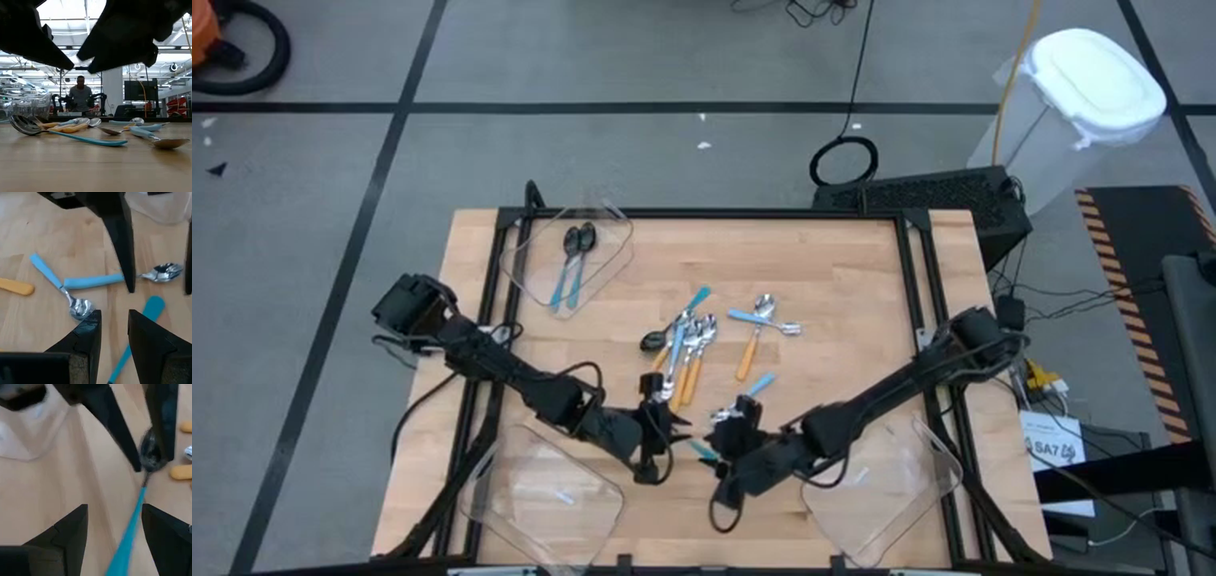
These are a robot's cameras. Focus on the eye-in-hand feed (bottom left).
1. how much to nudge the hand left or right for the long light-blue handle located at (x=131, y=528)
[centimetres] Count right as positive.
+2.5
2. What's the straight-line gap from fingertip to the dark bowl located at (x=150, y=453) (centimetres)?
12.6
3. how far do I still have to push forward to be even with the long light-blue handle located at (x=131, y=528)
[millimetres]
57
